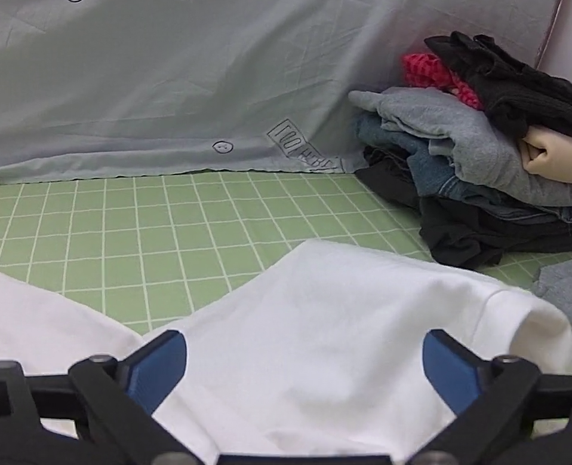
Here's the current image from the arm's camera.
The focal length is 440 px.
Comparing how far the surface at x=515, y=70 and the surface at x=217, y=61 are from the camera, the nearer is the surface at x=515, y=70.
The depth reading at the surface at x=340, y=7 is 52.9 cm.
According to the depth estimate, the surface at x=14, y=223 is 43.9 cm from the camera.
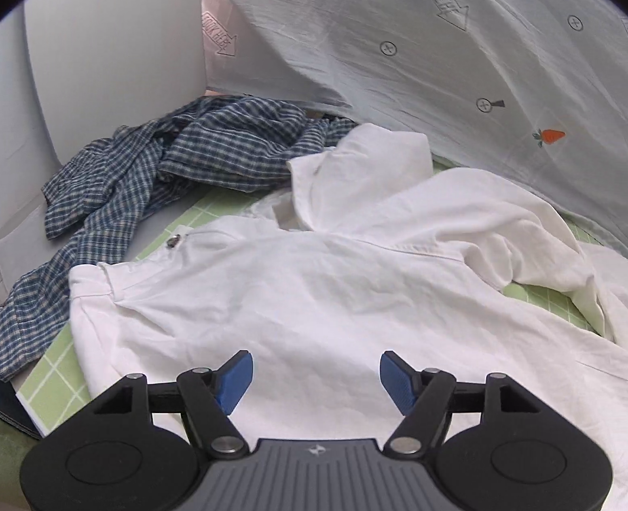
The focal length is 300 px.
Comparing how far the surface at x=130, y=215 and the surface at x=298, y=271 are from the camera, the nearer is the surface at x=298, y=271.
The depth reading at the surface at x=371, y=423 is 17.5 cm.
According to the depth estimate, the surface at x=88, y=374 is 16.5 cm from the camera.
